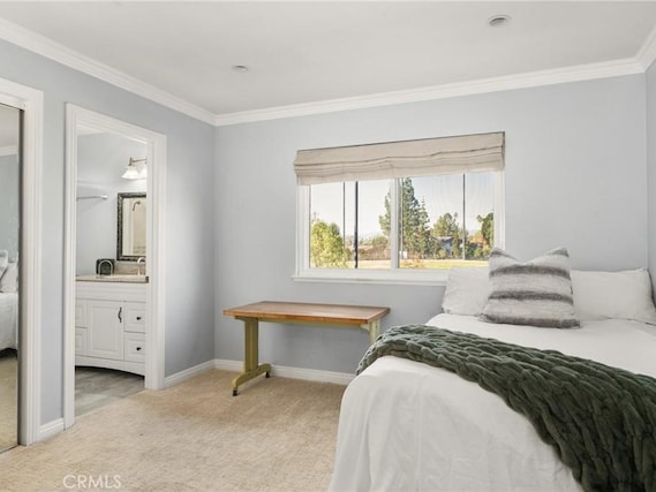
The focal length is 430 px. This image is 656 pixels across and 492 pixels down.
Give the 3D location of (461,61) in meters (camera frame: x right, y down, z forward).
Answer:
(0.91, -1.25, 2.89)

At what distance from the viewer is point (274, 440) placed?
2.59 m

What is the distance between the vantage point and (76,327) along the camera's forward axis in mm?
4096

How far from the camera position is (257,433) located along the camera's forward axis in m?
2.69

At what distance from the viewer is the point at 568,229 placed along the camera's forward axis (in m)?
3.02

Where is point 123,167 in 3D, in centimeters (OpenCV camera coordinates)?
(-226, -87, 483)

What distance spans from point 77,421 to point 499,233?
3.25 meters

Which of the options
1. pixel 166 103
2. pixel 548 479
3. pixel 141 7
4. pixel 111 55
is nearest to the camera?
pixel 548 479

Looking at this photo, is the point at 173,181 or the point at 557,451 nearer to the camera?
the point at 557,451

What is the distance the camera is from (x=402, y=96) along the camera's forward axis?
11.4 ft

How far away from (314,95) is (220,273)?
1880mm

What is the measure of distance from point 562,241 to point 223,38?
2646mm

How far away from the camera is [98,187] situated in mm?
4825

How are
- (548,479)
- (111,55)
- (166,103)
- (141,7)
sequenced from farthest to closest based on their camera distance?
(166,103) → (111,55) → (141,7) → (548,479)

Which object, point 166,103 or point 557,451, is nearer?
point 557,451

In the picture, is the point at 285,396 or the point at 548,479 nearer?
the point at 548,479

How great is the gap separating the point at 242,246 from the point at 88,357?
1766mm

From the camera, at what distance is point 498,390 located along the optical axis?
1.32 m

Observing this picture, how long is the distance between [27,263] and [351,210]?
238 centimetres

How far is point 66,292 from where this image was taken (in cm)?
282

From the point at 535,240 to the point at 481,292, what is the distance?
26.9 inches

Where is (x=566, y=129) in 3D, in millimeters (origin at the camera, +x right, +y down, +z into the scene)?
(1706, -832, 3025)

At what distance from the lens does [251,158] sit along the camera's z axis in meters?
4.06
